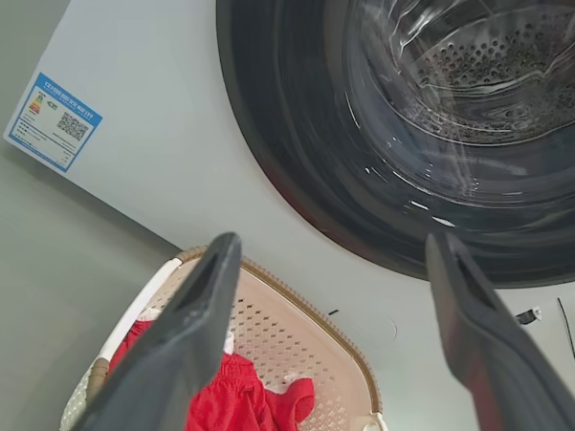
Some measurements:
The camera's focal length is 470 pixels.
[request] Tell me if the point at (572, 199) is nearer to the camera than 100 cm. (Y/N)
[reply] Y
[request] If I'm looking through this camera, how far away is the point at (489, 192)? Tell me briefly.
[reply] Somewhere near 48.9 cm.
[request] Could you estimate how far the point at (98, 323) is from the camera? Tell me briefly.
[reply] Approximately 54.7 cm.
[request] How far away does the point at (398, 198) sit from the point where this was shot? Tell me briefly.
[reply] That's 47.3 cm.
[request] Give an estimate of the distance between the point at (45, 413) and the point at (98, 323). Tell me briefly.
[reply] It's about 11.1 cm.
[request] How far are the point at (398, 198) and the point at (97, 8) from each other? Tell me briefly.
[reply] Looks like 33.1 cm.
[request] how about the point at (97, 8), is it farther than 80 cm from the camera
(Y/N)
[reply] N
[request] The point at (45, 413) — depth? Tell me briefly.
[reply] Approximately 46.2 cm.
